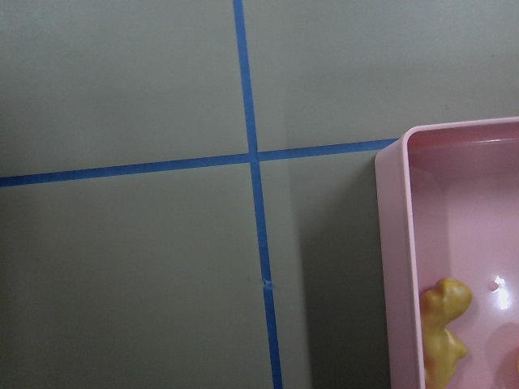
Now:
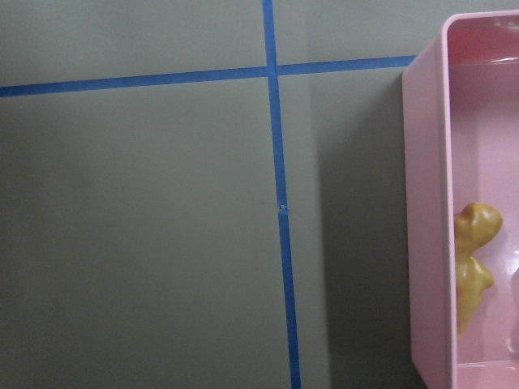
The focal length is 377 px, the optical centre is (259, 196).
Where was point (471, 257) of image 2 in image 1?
[445, 329]
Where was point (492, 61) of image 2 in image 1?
[458, 144]
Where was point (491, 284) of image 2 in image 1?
[464, 354]
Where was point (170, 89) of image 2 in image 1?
[159, 176]
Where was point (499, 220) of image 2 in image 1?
[468, 295]
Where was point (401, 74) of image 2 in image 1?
[373, 157]
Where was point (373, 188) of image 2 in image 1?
[351, 263]
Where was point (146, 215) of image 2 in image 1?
[138, 293]
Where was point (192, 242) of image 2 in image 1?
[182, 318]
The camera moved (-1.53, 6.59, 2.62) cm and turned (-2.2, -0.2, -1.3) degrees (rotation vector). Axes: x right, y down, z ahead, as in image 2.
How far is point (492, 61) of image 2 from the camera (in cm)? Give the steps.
In image 1: (458, 144)
Lens distortion: small
Corrected for the turn = (458, 144) rotated by (2.2, 0.2, 1.3) degrees = (462, 134)
Shift in y = 134 - 61 = 73 px
Pixels from centre = 134 - 196 = -62 px
Depth = (focal length * move down - pixels from centre * move ahead) / shift = (377 * 6.59 - (-62) * 2.62) / 73 = (2484.43 - (-162.44)) / 73 = 2646.87 / 73 = 36.3 cm
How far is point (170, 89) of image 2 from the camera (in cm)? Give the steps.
In image 1: (159, 176)
Lens distortion: small
Corrected for the turn = (159, 176) rotated by (2.2, 0.2, 1.3) degrees = (161, 159)
Shift in y = 159 - 89 = 70 px
Pixels from centre = 159 - 196 = -37 px
Depth = (focal length * move down - pixels from centre * move ahead) / shift = (377 * 6.59 - (-37) * 2.62) / 70 = (2484.43 - (-96.94)) / 70 = 2581.37 / 70 = 36.9 cm
